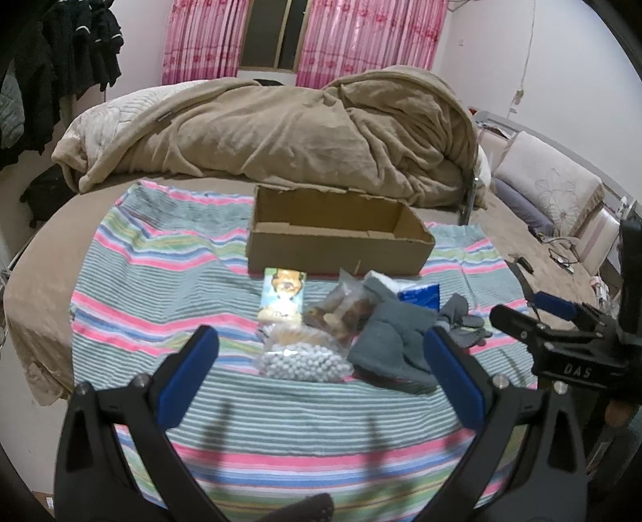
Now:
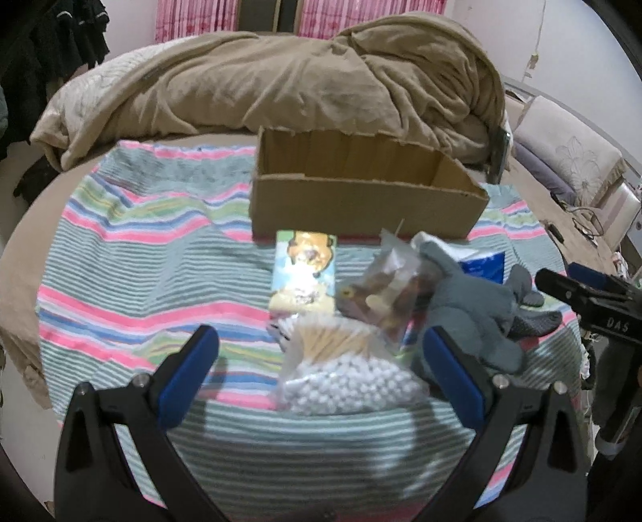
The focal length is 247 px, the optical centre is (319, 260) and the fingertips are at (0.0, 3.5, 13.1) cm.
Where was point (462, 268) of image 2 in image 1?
[399, 296]
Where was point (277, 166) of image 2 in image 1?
[268, 216]
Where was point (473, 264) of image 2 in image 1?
[407, 294]
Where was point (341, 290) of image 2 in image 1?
[307, 310]
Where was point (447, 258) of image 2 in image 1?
[384, 289]
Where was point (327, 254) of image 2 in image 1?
[298, 285]
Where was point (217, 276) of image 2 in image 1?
[221, 296]
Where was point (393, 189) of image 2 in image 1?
[349, 241]
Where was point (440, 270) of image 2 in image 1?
[377, 297]
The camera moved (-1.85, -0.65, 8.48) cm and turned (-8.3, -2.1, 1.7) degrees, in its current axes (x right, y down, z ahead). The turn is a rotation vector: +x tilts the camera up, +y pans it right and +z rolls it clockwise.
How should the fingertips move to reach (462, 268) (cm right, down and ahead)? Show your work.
In image 1: (399, 296)
Lens distortion: too large to triangulate
Depth ≈ 18.1 cm
Right of the camera ≈ 11.9 cm
Down from the camera ≈ 0.7 cm
Offset = (right, down, depth) - fingertips = (11.9, 0.7, 18.1) - (0.0, 3.5, 13.1) = (11.9, -2.8, 5.0) cm
Would closing now pinch that exact spot? no
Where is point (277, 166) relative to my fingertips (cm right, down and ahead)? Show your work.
In image 1: (268, 216)
Lens distortion: too large to triangulate
Depth ≈ 28.6 cm
Right of the camera ≈ -5.1 cm
Down from the camera ≈ -11.5 cm
Offset = (right, down, depth) - fingertips = (-5.1, -11.5, 28.6) - (0.0, 3.5, 13.1) = (-5.1, -15.0, 15.5) cm
Would closing now pinch that exact spot? no
